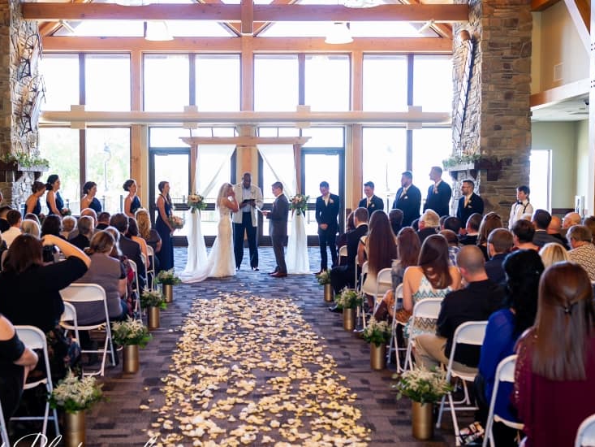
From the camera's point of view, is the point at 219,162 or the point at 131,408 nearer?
the point at 131,408

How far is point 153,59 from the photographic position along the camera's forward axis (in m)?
15.3

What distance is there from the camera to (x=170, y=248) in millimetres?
10137

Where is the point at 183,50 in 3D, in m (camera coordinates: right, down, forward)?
(-2.54, -3.83, 15.12)

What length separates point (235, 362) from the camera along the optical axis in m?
5.63

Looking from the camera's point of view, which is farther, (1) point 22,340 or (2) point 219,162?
(2) point 219,162

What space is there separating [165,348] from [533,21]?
8299 millimetres

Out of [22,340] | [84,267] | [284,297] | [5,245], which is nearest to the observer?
[22,340]

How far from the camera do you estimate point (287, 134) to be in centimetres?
1517

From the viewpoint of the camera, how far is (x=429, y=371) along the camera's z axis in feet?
13.1

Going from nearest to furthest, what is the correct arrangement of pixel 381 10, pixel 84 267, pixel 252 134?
pixel 84 267 → pixel 381 10 → pixel 252 134

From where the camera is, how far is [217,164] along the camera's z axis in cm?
1227

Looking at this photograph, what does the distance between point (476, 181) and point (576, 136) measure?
5.59m

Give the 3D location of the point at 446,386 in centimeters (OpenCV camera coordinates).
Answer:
(83, 91, 385)

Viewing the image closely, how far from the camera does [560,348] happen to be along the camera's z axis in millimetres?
2513

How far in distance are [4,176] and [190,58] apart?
5.91m

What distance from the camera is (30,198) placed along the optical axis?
369 inches

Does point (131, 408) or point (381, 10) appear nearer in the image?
point (131, 408)

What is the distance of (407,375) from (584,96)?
7.58m

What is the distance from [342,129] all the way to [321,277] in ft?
24.2

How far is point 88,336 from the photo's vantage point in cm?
578

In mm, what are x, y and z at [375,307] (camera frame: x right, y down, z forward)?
(714, 772, 6329)

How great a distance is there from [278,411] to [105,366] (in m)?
1.80
